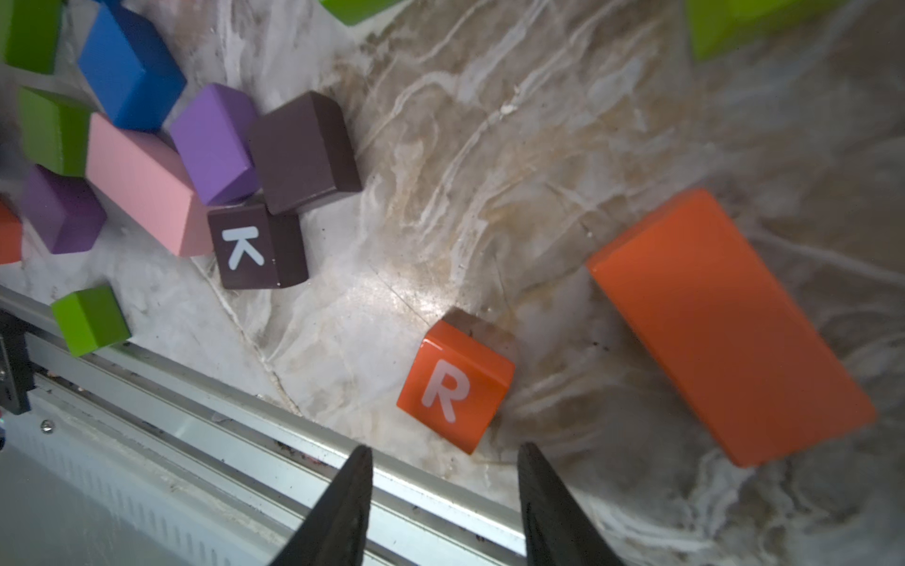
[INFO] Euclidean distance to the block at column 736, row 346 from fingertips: 7.9 cm
